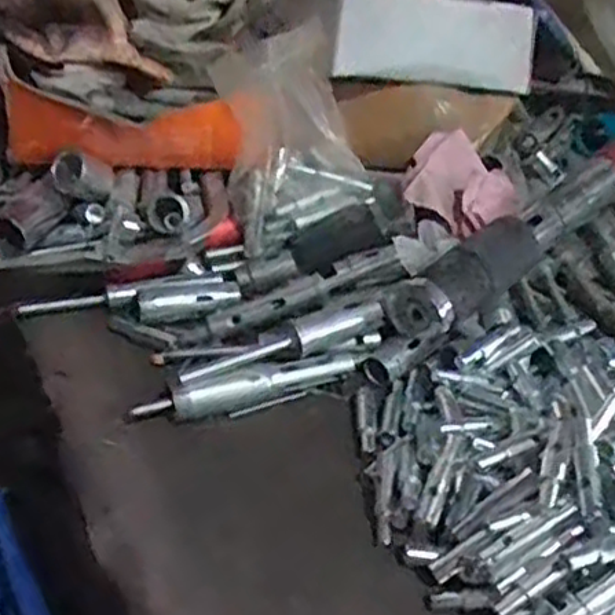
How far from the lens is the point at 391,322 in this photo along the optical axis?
20.95 inches

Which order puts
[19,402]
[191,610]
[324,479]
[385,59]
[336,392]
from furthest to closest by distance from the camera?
[19,402], [385,59], [336,392], [324,479], [191,610]

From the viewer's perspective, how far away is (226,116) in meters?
0.58

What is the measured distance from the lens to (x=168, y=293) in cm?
56.2

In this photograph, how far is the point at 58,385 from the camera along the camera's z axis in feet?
1.63

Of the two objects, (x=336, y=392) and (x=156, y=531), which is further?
(x=336, y=392)

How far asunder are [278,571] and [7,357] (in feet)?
3.02

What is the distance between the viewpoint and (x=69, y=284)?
55.8cm

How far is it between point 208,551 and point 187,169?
0.27m

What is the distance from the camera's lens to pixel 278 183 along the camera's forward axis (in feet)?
1.94

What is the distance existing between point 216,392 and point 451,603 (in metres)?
0.17

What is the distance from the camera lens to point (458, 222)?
1.902ft

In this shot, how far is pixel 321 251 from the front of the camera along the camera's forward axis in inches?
22.89

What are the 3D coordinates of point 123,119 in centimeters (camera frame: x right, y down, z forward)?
(-11.8, -12.0, 54.2)

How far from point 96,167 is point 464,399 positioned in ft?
0.90

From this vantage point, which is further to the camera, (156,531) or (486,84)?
(486,84)

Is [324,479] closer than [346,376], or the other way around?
[324,479]

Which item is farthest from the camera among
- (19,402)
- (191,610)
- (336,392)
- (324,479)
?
(19,402)

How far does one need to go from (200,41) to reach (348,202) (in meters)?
0.15

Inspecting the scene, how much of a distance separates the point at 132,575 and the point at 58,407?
0.381 ft

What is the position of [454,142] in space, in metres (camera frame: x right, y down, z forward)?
(0.105, -0.118, 0.615)

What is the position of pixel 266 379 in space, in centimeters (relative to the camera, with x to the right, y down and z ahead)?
(-2.5, 4.3, 50.2)

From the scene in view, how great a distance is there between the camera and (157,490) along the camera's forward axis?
44.4 centimetres
